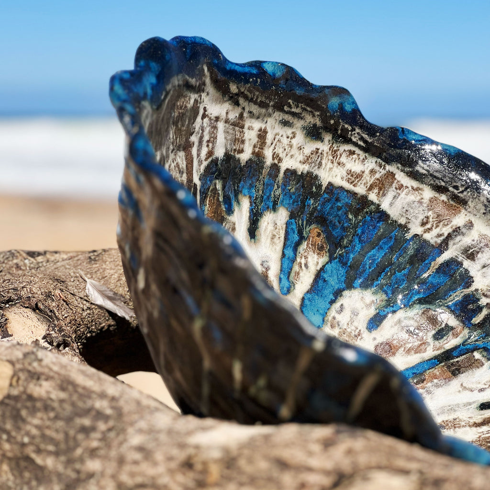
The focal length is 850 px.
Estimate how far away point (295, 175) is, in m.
0.48
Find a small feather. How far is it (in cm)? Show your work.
Pixel: (106, 298)
Endpoints: (80, 272), (133, 317)
Size in pixels = sqrt((133 - 80)**2 + (317 - 272)**2) = 70 px
Physical size ~ 4.0 cm
Distance from the camera = focal length * physical size / size in pixels = 850 * 4.0 / 70 = 48.6 cm
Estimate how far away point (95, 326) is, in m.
0.48
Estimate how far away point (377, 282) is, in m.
0.48
